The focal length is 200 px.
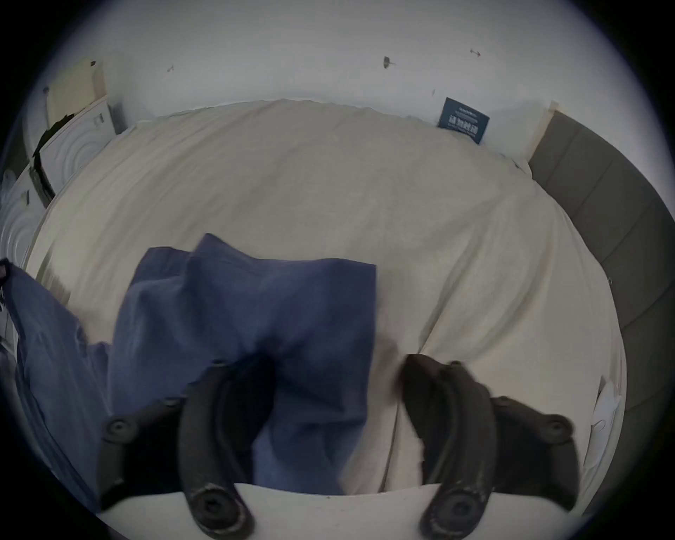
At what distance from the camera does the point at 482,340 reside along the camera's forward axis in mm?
106

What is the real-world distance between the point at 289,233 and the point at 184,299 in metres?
0.088

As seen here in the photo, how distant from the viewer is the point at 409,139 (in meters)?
0.312

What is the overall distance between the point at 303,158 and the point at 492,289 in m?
0.238

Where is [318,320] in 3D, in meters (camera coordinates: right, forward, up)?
(-0.011, 0.109, -0.028)

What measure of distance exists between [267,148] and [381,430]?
0.311 meters

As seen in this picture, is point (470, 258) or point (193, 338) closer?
point (193, 338)

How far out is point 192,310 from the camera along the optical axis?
0.346 feet

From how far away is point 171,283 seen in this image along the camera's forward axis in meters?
0.112

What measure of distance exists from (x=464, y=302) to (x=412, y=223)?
78mm

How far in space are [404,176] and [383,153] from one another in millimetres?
65

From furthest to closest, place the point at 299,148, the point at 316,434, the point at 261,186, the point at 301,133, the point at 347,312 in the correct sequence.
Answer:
the point at 301,133, the point at 299,148, the point at 261,186, the point at 347,312, the point at 316,434

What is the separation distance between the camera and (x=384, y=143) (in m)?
0.273

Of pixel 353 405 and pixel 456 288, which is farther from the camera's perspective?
pixel 456 288

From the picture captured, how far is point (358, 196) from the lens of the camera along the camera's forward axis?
0.175 metres

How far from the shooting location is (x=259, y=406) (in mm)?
77

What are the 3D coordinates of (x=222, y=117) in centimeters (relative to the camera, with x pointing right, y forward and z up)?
(-29.1, 35.1, 38.5)

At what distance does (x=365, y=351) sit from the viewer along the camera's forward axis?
102mm

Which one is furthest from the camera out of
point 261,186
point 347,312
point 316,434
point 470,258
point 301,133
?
point 301,133

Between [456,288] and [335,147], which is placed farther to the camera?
[335,147]

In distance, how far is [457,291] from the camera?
12.5 centimetres

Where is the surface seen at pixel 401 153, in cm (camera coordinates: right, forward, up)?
(9.5, 25.6, 17.4)

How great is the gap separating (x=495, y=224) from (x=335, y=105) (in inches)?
21.07
